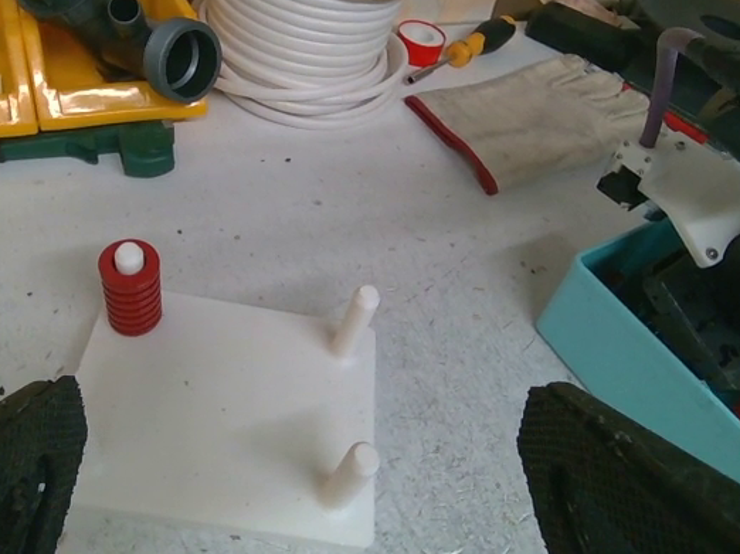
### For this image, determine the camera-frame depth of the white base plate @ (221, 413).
About 0.285 m.

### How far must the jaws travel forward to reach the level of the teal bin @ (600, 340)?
About 0.186 m.

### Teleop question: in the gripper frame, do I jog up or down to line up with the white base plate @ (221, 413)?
Down.

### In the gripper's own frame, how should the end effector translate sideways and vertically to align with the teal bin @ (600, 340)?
Right by 0.167 m and down by 0.127 m.

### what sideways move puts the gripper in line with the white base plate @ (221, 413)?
Left by 0.045 m.

